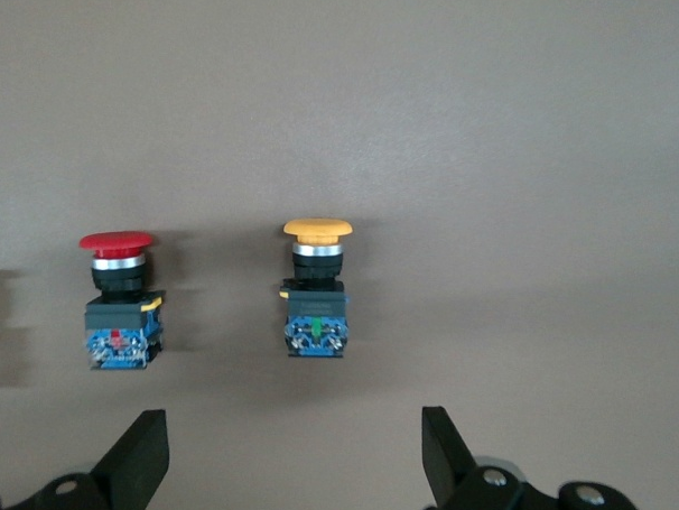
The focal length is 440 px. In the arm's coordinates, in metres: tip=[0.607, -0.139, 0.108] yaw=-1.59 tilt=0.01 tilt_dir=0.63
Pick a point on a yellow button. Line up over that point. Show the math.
Yellow button: at (317, 288)
Going straight down, the gripper lands at: (303, 343)
Error right in the image ≈ 0.008 m
Error up in the image ≈ 0.032 m
Image right, in the arm's axes = (cos(yaw), sin(yaw)) = (cos(-1.59), sin(-1.59)) = (-0.019, -1.000)
Image up, in the arm's axes = (-sin(yaw), cos(yaw)) = (1.000, -0.019)
Move = error right × image right + error up × image up = 0.008 × (-0.019, -1.000) + 0.032 × (1.000, -0.019) = (0.032, -0.009) m
Goal = tip + move = (0.607, -0.139) + (0.032, -0.009) = (0.639, -0.148) m
Length of the move = √(0.032² + (-0.009)²) = 0.033 m
Lined up before moving (within 0.02 m)? 0.033 ≥ 0.02, so no
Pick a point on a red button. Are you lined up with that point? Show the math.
Red button: at (120, 300)
Going straight down, the gripper lands at: (303, 343)
Error right in the image ≈ -0.108 m
Error up in the image ≈ 0.026 m
Image right, in the arm's axes = (cos(yaw), sin(yaw)) = (cos(-1.59), sin(-1.59)) = (-0.019, -1.000)
Image up, in the arm's axes = (-sin(yaw), cos(yaw)) = (1.000, -0.019)
Move = error right × image right + error up × image up = -0.108 × (-0.019, -1.000) + 0.026 × (1.000, -0.019) = (0.028, 0.108) m
Goal = tip + move = (0.607, -0.139) + (0.028, 0.108) = (0.635, -0.031) m
Length of the move = √(0.028² + 0.108²) = 0.112 m
Lined up (within 0.02 m)? 0.112 ≥ 0.02, so no
